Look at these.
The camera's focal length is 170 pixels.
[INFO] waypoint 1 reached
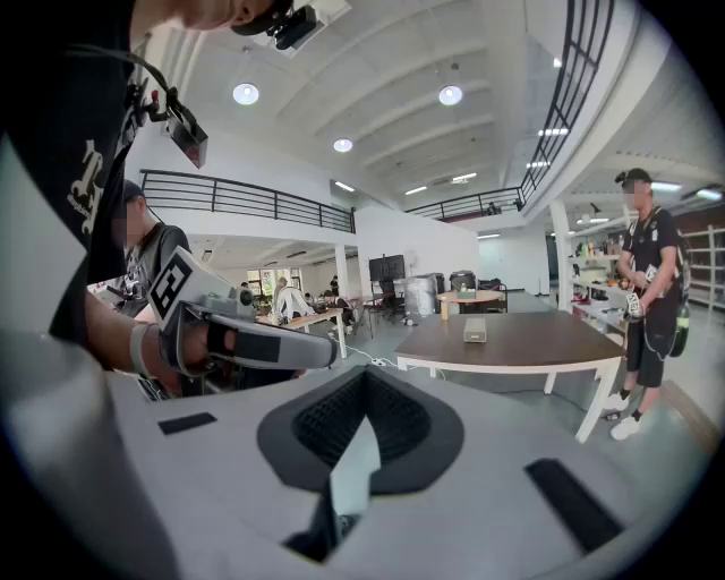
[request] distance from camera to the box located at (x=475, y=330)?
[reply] Close to 0.84 meters.
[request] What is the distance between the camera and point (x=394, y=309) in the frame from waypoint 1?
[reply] About 4.57 meters from the camera.
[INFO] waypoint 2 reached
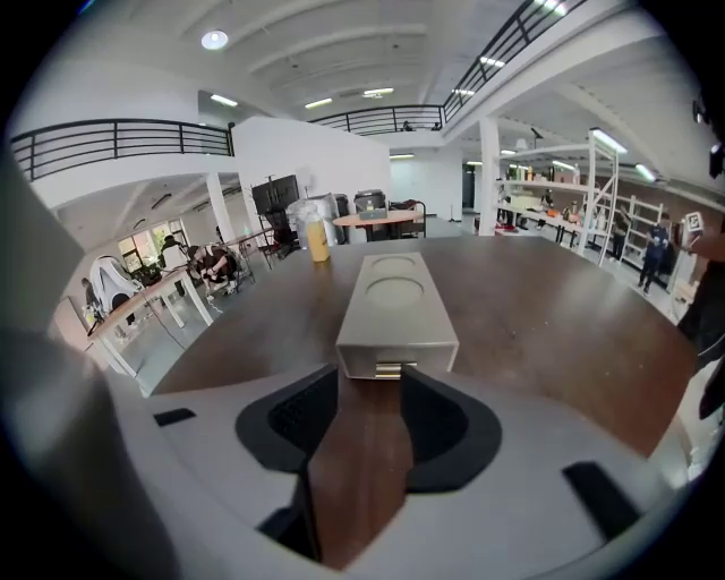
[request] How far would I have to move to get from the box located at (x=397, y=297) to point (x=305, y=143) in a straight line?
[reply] Somewhere around 4.52 meters.
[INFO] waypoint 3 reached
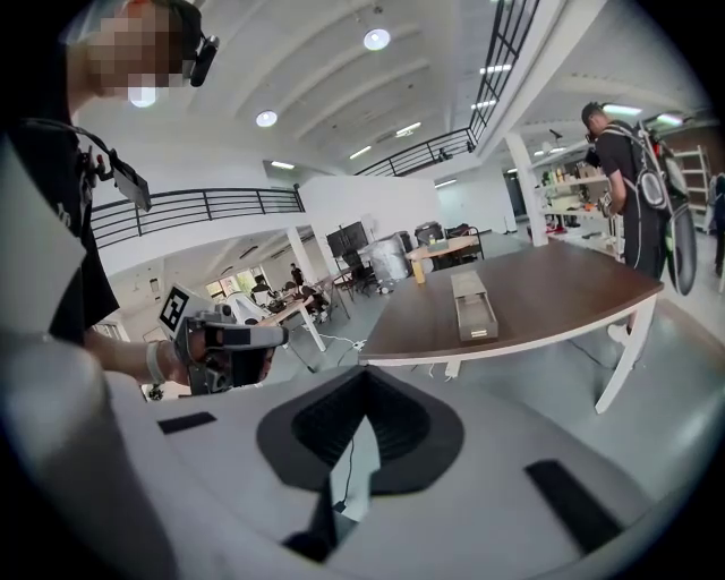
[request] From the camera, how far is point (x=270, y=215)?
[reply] I'd say 4.02 meters.
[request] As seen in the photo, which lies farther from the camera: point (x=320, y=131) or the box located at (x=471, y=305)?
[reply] It's point (x=320, y=131).
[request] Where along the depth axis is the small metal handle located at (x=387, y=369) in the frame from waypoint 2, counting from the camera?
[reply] Close to 0.16 meters.
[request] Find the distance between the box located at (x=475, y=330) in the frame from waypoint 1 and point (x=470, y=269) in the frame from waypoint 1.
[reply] Roughly 3.90 meters.
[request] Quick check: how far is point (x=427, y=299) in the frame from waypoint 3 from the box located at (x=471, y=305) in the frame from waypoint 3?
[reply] 0.25 meters
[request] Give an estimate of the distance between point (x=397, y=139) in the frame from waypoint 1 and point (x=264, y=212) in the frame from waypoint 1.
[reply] About 5.02 meters apart.
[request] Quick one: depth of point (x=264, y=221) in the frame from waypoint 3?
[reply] Roughly 3.85 meters from the viewpoint.
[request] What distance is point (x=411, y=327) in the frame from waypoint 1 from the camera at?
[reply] Close to 3.46 meters.
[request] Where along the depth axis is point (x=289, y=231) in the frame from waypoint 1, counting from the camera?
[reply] The depth is 3.98 meters.
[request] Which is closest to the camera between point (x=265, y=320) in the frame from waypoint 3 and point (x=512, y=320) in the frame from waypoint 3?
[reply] It's point (x=512, y=320) in the frame from waypoint 3.
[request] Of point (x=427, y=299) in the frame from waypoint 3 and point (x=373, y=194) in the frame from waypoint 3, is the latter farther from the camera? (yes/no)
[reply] Yes
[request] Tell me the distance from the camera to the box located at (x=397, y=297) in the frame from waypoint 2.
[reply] 0.22 meters from the camera.
